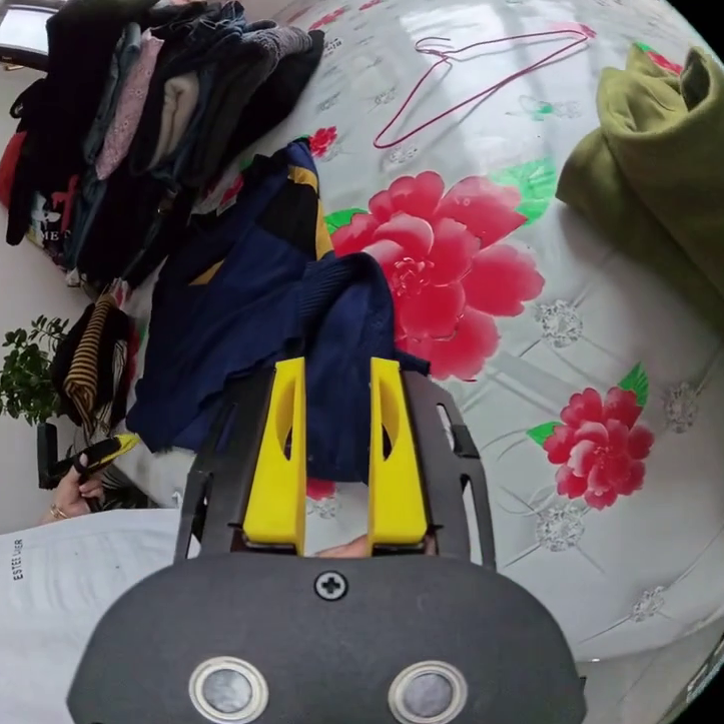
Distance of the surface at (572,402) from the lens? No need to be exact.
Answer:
From the viewpoint of this photo, the surface at (572,402) is 15 centimetres away.
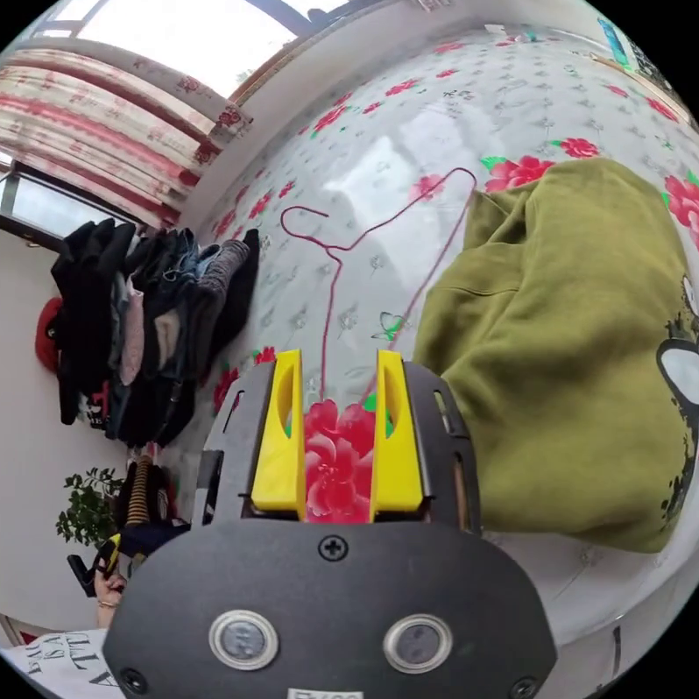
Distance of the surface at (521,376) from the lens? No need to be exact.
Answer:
From the viewpoint of this photo, the surface at (521,376) is 15 centimetres away.
